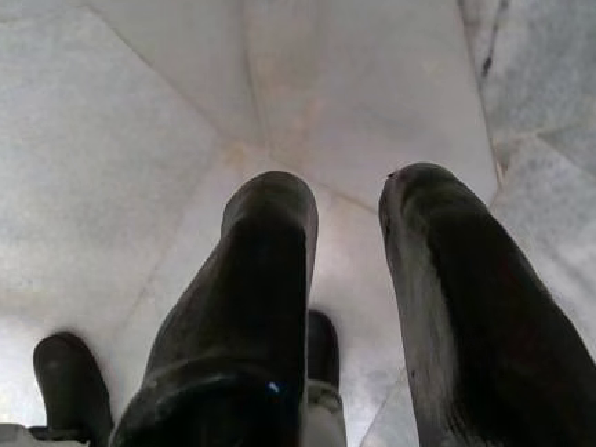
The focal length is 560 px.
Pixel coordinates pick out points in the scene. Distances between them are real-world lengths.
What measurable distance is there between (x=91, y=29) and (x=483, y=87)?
0.472 m

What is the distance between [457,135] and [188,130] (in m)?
0.318

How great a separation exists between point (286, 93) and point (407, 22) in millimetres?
165

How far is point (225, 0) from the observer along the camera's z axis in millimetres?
685

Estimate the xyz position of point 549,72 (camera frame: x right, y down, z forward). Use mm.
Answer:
(293, -176, 651)

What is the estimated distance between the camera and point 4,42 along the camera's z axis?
714 mm

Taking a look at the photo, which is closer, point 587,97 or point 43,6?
point 587,97

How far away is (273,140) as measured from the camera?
0.674 metres

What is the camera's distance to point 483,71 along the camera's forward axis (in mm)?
657

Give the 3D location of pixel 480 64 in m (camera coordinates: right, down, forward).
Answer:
(0.213, -0.186, 0.658)

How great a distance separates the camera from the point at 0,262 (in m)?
0.708

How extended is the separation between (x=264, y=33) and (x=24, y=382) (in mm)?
517

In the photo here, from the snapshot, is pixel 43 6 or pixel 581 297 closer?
pixel 581 297

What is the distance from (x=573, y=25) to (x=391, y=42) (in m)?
0.213

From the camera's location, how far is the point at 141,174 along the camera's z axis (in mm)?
688

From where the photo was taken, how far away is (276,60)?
677 millimetres

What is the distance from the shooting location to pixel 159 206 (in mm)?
685

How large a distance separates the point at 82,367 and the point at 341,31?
19.73 inches

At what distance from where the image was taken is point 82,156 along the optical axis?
697 millimetres

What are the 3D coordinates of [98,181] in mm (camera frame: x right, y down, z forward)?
(-240, -49, 694)
